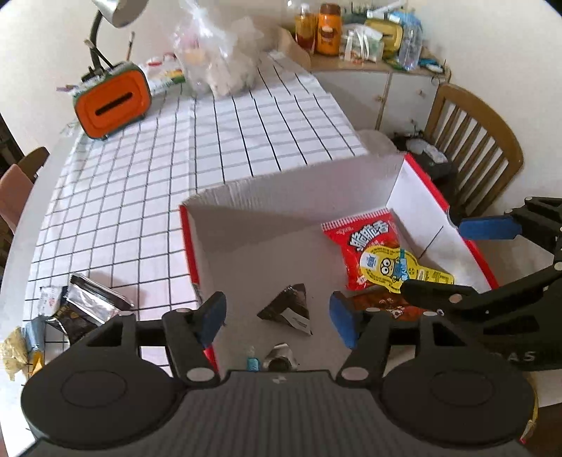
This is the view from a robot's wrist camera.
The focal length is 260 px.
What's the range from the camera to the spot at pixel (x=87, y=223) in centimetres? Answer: About 37.7 cm.
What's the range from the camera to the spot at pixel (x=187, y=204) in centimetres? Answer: About 25.8 cm.
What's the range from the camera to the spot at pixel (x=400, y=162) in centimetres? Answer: About 30.4 cm.
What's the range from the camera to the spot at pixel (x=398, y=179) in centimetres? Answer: About 32.6 cm.
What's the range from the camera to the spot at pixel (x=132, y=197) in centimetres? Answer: About 40.7 cm.
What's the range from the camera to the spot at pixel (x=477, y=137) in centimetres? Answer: About 70.3 cm.
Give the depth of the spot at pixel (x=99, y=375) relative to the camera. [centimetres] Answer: About 4.9 cm.
